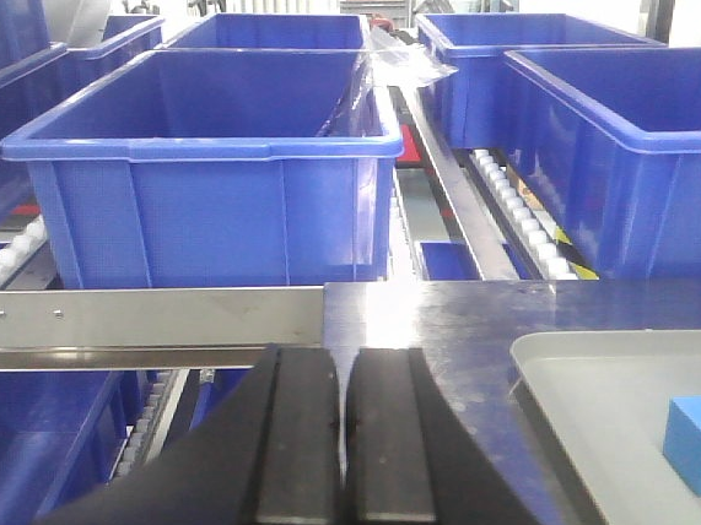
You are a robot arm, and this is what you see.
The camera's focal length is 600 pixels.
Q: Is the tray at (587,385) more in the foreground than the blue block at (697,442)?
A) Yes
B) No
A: B) No
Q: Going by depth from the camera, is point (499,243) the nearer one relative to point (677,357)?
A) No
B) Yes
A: A) No
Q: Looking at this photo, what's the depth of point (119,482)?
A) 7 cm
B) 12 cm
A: A) 7 cm
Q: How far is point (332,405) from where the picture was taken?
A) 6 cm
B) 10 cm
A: B) 10 cm
